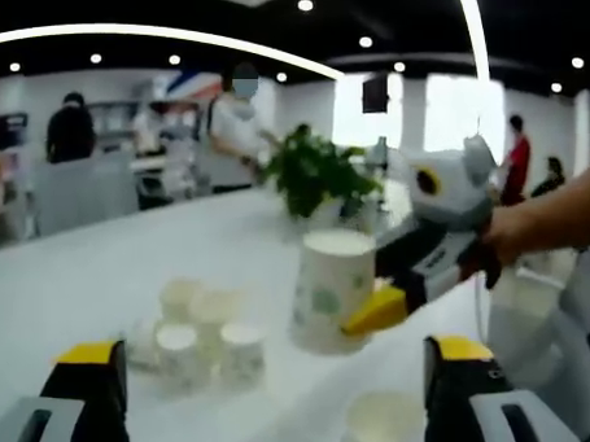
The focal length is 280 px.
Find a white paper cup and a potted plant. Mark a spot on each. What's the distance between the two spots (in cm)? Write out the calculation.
White paper cup: at (244, 362), depth ≈ 30.2 cm
Potted plant: at (313, 171), depth ≈ 75.5 cm
Gap across the image ≈ 34.7 cm
Depth gap = 75.5 − 30.2 = 45.3 cm
Total distance = √(gap across the image² + depth gap²) = √(34.7² + 45.3²) = 57.1 cm
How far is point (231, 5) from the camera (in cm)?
278.9
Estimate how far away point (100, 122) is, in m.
3.892
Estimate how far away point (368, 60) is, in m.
4.014
